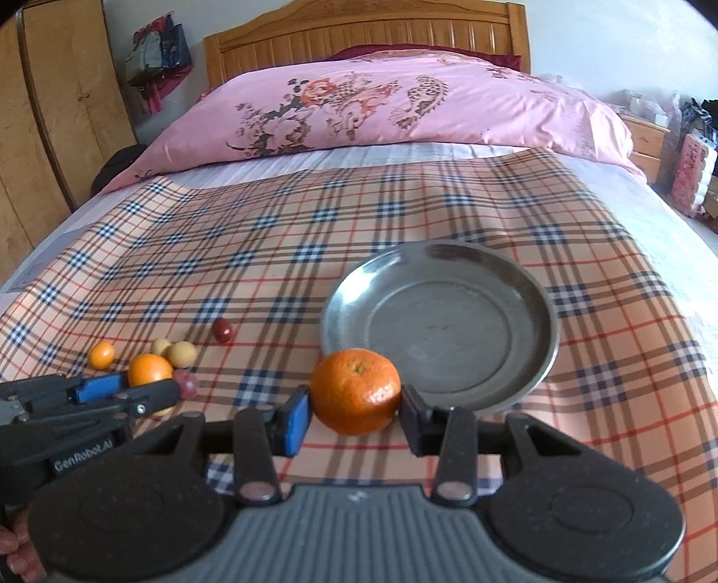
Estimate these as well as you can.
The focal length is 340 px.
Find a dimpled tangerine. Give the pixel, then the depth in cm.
(356, 391), 12.2 centimetres

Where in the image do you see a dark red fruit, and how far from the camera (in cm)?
(222, 331), 32.3 centimetres

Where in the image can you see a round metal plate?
(545, 323)

